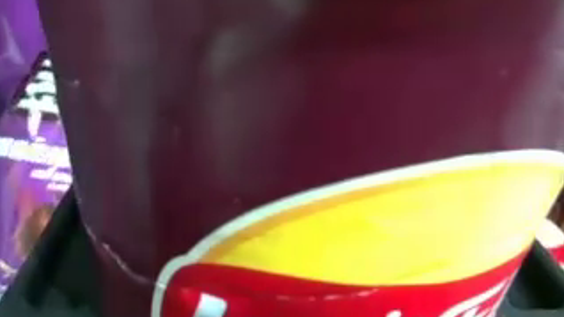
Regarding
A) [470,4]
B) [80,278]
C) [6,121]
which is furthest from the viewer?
[6,121]

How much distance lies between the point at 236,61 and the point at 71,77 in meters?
0.02

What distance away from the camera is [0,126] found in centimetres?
25.6

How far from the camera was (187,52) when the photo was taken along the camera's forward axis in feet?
0.16

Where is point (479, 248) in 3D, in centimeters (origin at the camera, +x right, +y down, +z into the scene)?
(2.1, 1.0, 6.3)

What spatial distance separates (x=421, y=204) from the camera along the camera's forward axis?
56 millimetres

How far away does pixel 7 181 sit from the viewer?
0.26 meters

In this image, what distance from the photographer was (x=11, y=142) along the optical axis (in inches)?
10.06

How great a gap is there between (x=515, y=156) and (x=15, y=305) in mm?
68

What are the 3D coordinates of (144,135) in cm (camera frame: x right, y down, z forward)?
(-1.3, -0.2, 5.5)

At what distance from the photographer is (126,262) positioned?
67mm

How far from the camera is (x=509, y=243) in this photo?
6.6 cm

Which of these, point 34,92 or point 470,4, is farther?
point 34,92

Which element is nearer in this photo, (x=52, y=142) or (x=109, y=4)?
(x=109, y=4)

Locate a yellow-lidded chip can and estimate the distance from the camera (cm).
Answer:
[327,100], 4.9 cm

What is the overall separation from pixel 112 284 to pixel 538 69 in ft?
0.17

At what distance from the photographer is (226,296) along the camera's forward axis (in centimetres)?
6.3

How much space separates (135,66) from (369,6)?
21 mm
